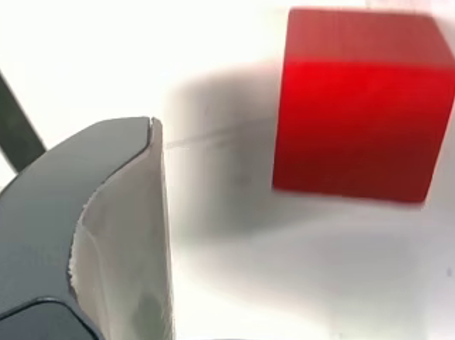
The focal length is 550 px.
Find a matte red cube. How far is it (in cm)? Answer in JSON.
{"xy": [369, 82], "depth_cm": 13.0}
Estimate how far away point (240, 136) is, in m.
0.19
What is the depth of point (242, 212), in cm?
20.9
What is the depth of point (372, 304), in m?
0.22
